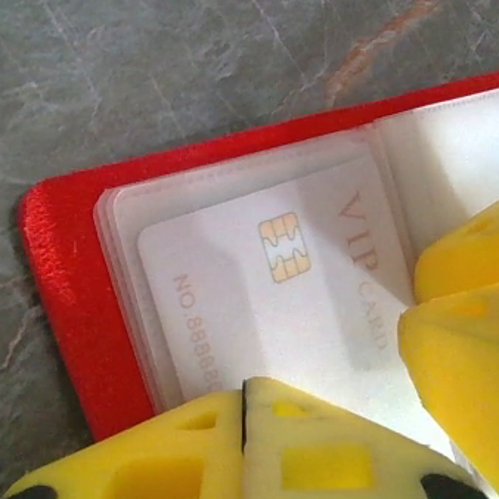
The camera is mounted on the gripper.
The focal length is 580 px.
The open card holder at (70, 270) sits 3.7 cm from the gripper's fingertips.
